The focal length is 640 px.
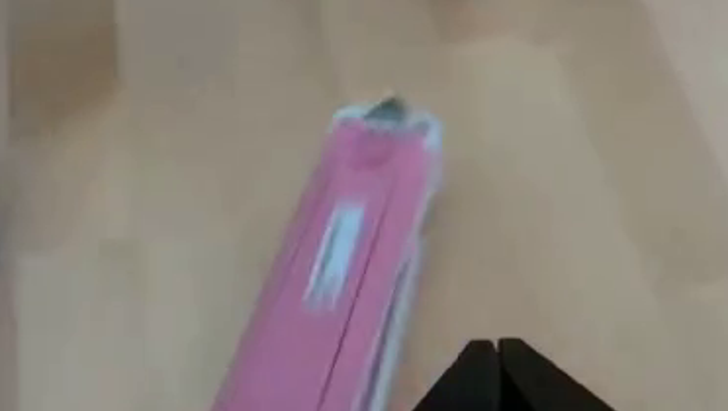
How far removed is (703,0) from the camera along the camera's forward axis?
0.927 feet

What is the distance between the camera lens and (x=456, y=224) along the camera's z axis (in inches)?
9.72

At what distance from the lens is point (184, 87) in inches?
11.24

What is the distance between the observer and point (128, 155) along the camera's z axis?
0.27 meters

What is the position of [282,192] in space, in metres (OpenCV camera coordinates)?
(-0.032, -0.005, 0.260)

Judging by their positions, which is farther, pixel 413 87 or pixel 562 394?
pixel 413 87

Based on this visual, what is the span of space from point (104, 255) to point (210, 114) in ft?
0.23

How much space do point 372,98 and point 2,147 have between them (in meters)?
0.15

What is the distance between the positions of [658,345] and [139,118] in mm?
228

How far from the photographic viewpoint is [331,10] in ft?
0.97

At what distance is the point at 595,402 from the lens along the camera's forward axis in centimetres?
7.5

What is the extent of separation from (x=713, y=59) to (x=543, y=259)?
4.90 inches

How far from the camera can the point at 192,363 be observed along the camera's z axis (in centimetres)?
23.3

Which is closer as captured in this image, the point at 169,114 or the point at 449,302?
the point at 449,302

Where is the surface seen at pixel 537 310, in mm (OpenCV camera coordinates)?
(65, 39, 229)

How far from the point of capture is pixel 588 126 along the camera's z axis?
0.26m

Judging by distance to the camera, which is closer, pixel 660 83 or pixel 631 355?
pixel 631 355
